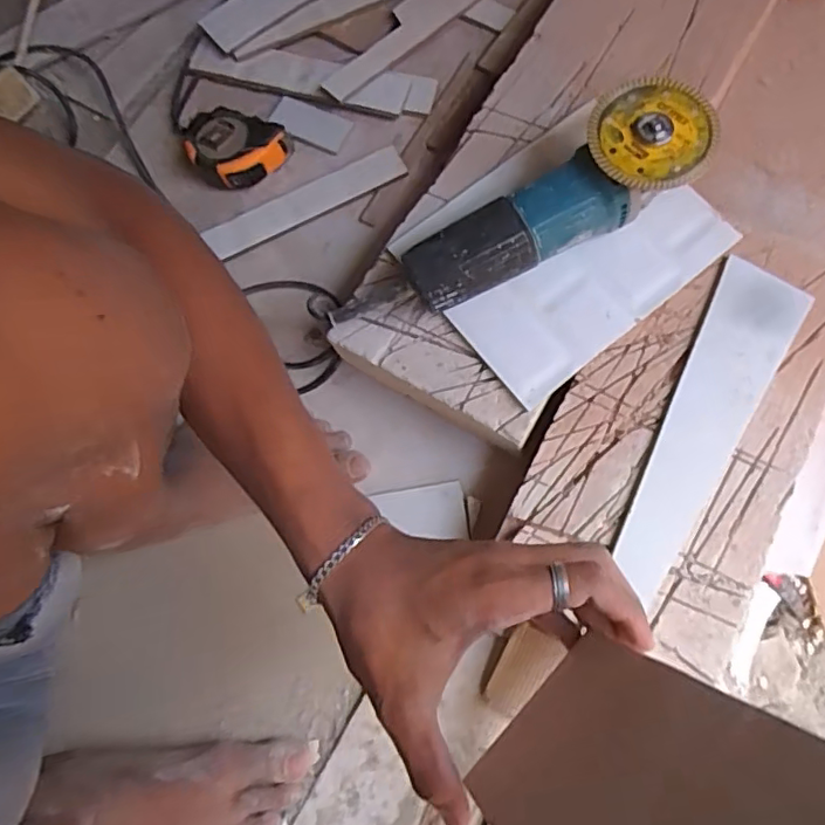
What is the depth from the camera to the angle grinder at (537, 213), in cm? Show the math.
Edges: (338, 320), (678, 82)
Physical size across the line of sight: about 34.2 cm
Size in pixels = sqrt((678 - 338)^2 + (320 - 82)^2) = 415 px
Focal length: about 660 px
Depth = focal length * physical size / size in pixels = 660 * 34.2 / 415 = 54.4 cm
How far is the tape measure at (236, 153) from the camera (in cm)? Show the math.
Edges: (182, 147), (292, 147)
Physical size across the line of sight: about 11.4 cm
Size in pixels = 292 - 182 = 110 px
Depth = focal length * physical size / size in pixels = 660 * 11.4 / 110 = 68.4 cm
